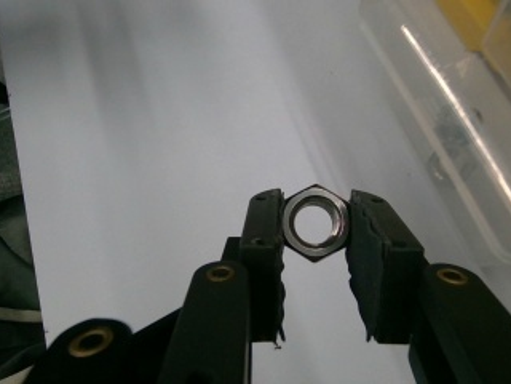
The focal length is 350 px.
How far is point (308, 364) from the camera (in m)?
0.197
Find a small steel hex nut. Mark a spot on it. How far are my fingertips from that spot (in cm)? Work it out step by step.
Where the fingertips would meet: pixel (307, 212), depth ≈ 11.2 cm
Small steel hex nut: pixel (315, 196), depth ≈ 9.5 cm
Forward = object depth − fingertip depth = 9.5 − 11.2 = -1.7 cm
Right of the fingertips ≈ 0.1 cm
Down from the fingertips ≈ -0.5 cm
Total distance = √(forward² + right² + down²) = √((-1.7)² + 0.1² + (-0.5)²) = 1.8 cm
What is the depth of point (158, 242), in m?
0.235
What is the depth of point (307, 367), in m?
0.196
